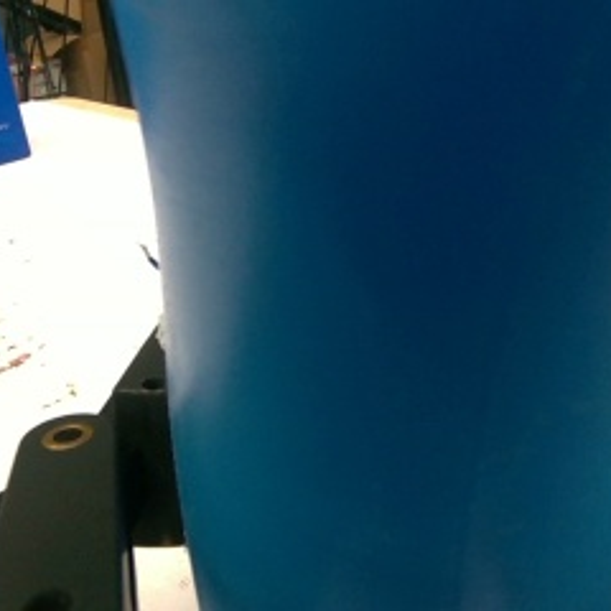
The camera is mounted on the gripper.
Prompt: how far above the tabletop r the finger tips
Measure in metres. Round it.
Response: I'd estimate 0.06 m.

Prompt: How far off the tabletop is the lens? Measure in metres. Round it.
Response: The camera is at 0.13 m.

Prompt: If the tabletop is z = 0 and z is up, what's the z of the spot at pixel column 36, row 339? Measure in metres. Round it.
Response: It's 0.00 m up.

